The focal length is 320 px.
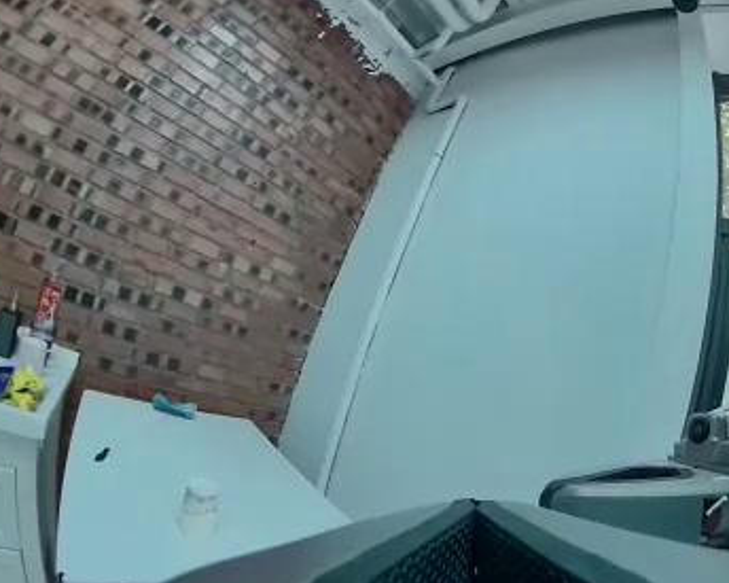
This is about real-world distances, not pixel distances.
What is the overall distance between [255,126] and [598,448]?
5.095 ft

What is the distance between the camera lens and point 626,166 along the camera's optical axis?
27.03 inches

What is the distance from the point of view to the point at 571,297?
2.196 ft

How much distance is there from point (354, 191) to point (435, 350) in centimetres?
95.0

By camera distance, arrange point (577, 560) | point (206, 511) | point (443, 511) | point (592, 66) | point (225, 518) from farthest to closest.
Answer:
1. point (592, 66)
2. point (225, 518)
3. point (206, 511)
4. point (443, 511)
5. point (577, 560)

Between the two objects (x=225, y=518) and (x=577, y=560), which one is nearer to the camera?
(x=577, y=560)

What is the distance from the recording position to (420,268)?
1126mm

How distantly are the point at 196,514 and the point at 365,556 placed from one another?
625mm

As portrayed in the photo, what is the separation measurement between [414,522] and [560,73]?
1.57 m

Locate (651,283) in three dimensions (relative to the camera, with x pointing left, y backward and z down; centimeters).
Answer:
(-62.3, -52.7, -4.6)

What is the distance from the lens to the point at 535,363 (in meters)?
0.68

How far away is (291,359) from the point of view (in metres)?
1.44

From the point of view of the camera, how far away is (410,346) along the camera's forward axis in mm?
1011

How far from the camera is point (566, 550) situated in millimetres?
48

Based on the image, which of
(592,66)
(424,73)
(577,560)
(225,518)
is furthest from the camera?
(424,73)

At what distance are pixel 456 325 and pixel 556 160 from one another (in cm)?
62.7

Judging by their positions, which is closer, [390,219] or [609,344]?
[609,344]

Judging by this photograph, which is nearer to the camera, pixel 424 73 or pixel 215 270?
pixel 215 270

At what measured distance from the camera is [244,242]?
1.31m

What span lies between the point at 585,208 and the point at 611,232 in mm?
114

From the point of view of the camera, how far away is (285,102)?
1.33m

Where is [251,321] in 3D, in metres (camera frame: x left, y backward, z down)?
(0.456, -1.335, 0.110)

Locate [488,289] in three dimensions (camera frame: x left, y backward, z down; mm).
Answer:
(-348, -874, -13)
